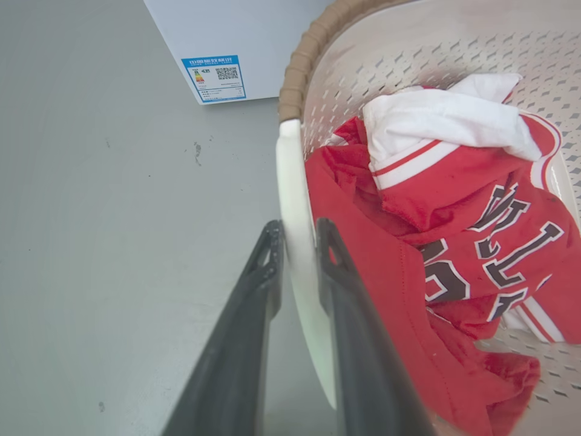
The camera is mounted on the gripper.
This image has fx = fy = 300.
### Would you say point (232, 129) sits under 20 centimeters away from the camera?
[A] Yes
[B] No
[B] No

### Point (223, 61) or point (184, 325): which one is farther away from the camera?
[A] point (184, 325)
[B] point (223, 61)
[A] point (184, 325)

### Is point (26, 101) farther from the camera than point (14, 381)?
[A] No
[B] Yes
[B] Yes

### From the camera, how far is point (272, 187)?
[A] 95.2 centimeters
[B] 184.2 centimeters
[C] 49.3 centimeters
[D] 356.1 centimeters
[C] 49.3 centimeters

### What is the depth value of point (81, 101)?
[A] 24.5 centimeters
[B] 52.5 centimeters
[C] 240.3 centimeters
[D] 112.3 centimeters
[B] 52.5 centimeters

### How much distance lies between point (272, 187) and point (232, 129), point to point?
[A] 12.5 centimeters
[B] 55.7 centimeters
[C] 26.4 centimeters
[A] 12.5 centimeters

